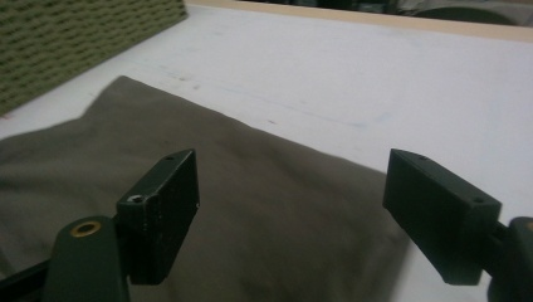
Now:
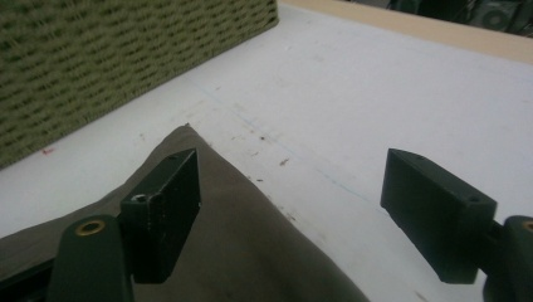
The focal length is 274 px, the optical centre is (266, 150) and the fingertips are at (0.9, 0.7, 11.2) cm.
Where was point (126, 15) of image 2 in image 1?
[64, 8]
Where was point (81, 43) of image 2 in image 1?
[29, 28]
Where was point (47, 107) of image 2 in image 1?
[4, 80]
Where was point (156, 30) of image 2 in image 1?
[90, 20]
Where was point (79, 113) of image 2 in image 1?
[32, 86]
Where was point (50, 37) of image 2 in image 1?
[5, 23]
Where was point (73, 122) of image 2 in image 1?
[27, 93]
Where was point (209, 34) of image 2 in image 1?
[133, 24]
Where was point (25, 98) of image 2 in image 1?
out of view
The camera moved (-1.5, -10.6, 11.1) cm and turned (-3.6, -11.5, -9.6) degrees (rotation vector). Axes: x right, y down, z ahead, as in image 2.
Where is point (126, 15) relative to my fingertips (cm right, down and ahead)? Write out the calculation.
Same point in image 1: (64, 8)
Lens distortion: small
Corrected for the turn = (64, 8) rotated by (3.6, 11.5, 9.6) degrees = (158, -23)
Parallax in y = -23 − 15 = -38 px
Pixels from centre = -23 − 150 = -173 px
Depth = (focal length × move down − pixels from centre × move ahead) / parallax = (274 × (-10.6) − (-173) × 11.1) / (-38) = (-2904.4 − (-1920.3)) / (-38) = -984.1 / (-38) = 25.9 cm
Right of the camera = (x − centre x) × depth / focal length = (126 − 266) × 25.9 / 274 = -13.2 cm
Down from the camera = (y − centre y) × depth / focal length = (15 − 150) × 25.9 / 274 = -12.8 cm
From the fingertips = (right, down, depth) − fingertips = (-13.2, -12.8, 25.9) − (0.9, 0.7, 11.2) = (-14.1, -13.5, 14.7) cm
Between the fingers? no
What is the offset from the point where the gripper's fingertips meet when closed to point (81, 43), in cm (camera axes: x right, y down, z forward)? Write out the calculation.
Same point in image 1: (29, 28)
Lens distortion: small
Corrected for the turn = (29, 28) rotated by (3.6, 11.5, 9.6) degrees = (127, -6)
Parallax in y = -6 − 43 = -49 px
Pixels from centre = -6 − 150 = -156 px
Depth = (focal length × move down − pixels from centre × move ahead) / parallax = (274 × (-10.6) − (-156) × 11.1) / (-49) = (-2904.4 − (-1731.6)) / (-49) = -1172.8 / (-49) = 23.9 cm
Right of the camera ≈ -16.3 cm
Down from the camera ≈ -9.4 cm
From the fingertips = (right, down, depth) − fingertips = (-16.3, -9.4, 23.9) − (0.9, 0.7, 11.2) = (-17.2, -10.1, 12.7) cm
Between the fingers? no
